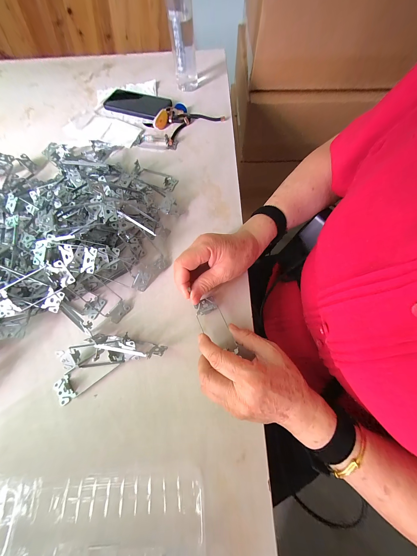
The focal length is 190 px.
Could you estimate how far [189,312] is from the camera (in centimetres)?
29.9

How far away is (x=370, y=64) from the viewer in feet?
1.948

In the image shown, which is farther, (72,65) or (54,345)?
(72,65)

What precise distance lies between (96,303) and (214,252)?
0.208 m

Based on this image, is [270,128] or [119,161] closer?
[119,161]

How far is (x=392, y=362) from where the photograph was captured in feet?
0.534

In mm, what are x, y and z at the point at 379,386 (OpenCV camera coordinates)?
(152, 97, 173)

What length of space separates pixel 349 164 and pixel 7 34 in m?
1.514

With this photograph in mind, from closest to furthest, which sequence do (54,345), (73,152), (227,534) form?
(227,534), (54,345), (73,152)

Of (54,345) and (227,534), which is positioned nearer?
(227,534)

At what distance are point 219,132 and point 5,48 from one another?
4.059 ft

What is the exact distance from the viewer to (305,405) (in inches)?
8.40

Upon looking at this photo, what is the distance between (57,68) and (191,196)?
607mm

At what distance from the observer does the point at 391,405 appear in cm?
16.8

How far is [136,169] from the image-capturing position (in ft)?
1.301

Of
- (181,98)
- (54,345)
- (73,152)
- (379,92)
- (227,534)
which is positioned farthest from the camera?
(379,92)

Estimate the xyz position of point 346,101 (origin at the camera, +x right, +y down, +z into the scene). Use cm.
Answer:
(44.6, -57.0, 62.6)

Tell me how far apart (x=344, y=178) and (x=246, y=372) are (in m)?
0.297

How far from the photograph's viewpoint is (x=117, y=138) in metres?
0.446

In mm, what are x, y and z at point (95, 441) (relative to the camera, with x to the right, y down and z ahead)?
(-138, 199, 237)

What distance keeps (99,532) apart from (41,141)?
27.56 inches

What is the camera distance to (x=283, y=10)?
0.442 meters

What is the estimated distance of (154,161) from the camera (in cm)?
42.8
